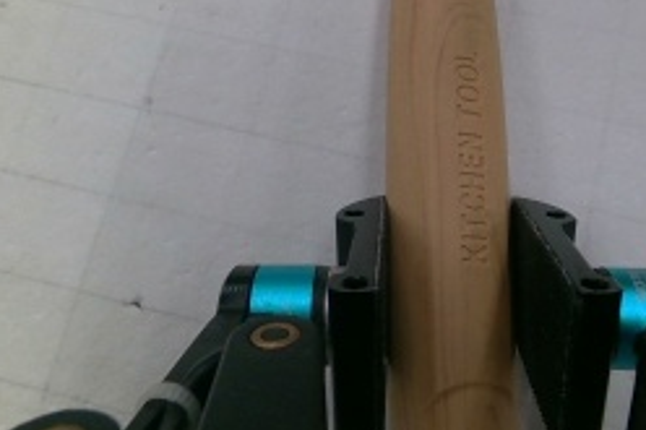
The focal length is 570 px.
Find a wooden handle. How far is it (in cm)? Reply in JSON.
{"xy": [454, 418], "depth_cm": 7.9}
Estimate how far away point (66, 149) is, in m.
0.116
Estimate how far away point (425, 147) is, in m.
0.087
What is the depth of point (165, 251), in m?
0.111
